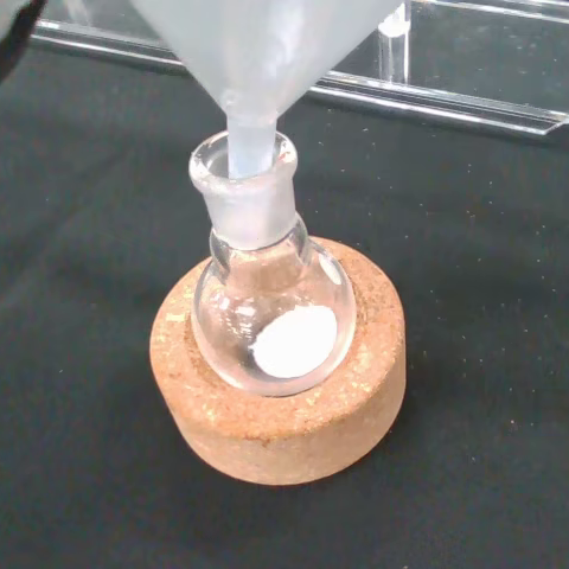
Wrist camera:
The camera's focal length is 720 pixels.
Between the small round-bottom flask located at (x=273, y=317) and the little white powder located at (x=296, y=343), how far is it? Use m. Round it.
0.01 meters
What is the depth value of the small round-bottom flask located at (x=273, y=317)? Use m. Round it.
0.19 meters
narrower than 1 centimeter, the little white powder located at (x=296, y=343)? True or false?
false
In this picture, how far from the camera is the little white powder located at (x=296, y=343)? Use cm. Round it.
19 centimeters
